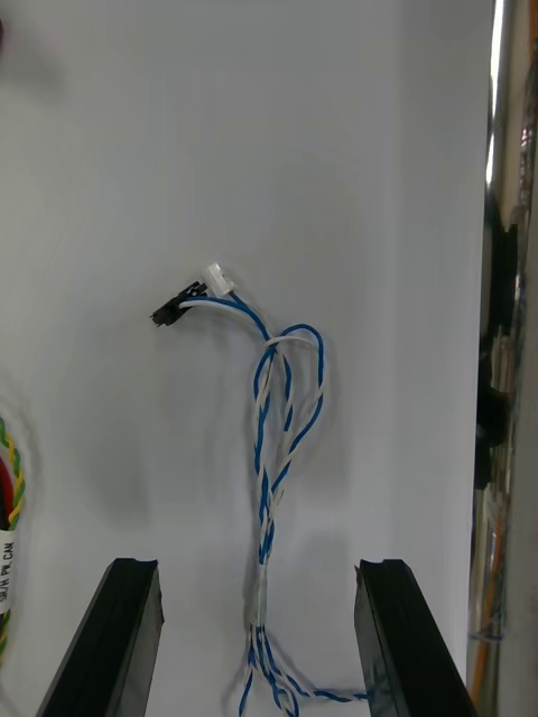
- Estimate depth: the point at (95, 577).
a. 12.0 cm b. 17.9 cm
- a.
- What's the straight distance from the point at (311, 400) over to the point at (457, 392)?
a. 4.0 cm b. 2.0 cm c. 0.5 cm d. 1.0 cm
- a.
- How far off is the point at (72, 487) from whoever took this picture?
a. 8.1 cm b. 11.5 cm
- b.
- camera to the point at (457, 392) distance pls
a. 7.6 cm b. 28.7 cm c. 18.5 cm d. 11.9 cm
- d.
